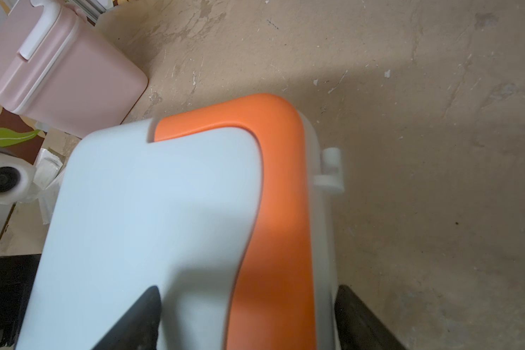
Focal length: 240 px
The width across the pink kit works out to 14.8 cm.
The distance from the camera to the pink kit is 33.4 cm.
